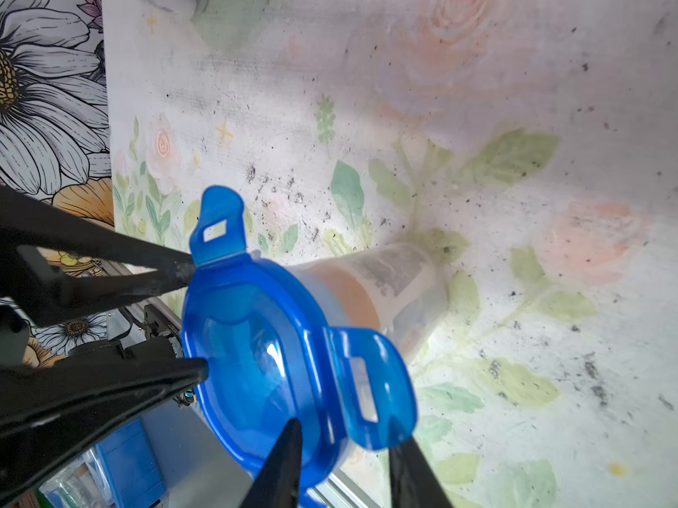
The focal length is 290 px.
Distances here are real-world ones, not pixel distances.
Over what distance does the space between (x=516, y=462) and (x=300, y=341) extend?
0.693 feet

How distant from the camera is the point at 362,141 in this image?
23.1cm

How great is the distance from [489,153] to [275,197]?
0.197 m

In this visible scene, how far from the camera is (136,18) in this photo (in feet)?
1.267

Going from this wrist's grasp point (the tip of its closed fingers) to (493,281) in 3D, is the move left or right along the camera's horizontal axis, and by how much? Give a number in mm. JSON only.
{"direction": "right", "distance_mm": 103}

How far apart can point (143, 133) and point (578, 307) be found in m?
0.539

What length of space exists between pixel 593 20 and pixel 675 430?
20.8cm

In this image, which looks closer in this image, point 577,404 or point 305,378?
point 305,378

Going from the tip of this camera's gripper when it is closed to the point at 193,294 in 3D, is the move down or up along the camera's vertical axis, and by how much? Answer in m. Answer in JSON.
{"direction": "up", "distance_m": 0.039}

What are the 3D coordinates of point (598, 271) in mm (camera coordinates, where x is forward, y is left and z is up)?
(159, -148, -9)

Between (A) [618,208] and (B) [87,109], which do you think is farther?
(B) [87,109]

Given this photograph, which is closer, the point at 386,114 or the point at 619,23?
the point at 619,23

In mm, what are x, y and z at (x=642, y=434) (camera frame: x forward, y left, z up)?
(158, -175, -97)

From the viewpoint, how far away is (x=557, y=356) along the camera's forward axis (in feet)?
0.577

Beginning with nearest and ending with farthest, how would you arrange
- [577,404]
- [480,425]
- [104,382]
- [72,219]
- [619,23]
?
[104,382] < [72,219] < [619,23] < [577,404] < [480,425]

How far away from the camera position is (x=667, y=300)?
0.146m

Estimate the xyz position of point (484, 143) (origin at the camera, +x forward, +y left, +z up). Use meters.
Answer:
(0.183, -0.093, 0.065)

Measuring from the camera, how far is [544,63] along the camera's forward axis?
0.161 meters

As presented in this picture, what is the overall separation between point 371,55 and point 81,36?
1.799 feet

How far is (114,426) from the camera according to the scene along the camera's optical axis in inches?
4.17

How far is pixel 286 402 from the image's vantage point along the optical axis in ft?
0.332

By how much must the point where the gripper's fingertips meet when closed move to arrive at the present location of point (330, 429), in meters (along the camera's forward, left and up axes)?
(-0.003, 0.005, 0.001)

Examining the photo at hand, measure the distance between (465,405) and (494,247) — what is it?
117 mm

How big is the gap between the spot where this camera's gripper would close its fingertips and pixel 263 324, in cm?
4.3

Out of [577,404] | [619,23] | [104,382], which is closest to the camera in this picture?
[104,382]

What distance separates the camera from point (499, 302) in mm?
191

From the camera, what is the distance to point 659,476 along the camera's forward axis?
0.156m
